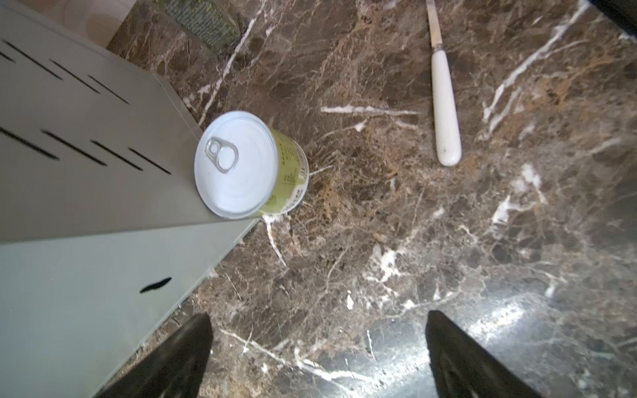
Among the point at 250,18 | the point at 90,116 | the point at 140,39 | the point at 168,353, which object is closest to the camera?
the point at 168,353

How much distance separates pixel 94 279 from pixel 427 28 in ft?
0.919

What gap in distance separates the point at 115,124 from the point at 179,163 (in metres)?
0.045

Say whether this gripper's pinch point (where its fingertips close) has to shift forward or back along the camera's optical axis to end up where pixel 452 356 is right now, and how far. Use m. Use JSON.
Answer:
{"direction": "back", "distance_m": 0.020}

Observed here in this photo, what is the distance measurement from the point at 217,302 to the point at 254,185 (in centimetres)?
15.7

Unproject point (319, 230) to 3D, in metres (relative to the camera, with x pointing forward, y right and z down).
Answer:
(0.207, 0.001, 0.029)

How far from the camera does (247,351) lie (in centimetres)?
23.0

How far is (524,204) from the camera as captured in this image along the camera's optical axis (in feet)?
0.515

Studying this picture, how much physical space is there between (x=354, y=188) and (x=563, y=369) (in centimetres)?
18.1

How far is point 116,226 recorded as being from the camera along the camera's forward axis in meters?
0.111

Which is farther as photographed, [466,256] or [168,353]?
[466,256]

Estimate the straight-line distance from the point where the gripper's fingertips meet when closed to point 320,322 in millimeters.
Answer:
125

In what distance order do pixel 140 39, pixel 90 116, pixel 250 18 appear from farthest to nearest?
1. pixel 140 39
2. pixel 250 18
3. pixel 90 116

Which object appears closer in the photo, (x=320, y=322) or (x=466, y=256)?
(x=466, y=256)

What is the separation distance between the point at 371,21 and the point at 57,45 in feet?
0.818

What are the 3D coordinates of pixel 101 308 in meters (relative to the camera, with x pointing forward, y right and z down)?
(0.153, -0.149, 0.072)

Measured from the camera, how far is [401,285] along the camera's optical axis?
7.18 inches

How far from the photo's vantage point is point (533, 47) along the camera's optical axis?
157 millimetres

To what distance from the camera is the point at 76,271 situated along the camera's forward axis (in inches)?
4.36

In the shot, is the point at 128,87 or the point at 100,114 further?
the point at 128,87

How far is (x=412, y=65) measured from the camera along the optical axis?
0.184m

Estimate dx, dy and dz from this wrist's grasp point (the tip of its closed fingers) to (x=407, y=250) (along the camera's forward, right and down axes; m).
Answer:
(0.087, 0.074, -0.009)

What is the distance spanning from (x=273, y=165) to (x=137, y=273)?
114mm

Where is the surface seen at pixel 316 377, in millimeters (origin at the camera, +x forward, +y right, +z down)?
(204, -2, 156)

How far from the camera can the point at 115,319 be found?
18.1 cm

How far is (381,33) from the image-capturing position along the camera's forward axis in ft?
0.635

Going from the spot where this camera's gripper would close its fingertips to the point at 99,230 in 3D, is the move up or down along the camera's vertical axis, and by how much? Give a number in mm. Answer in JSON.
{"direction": "up", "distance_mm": 36}
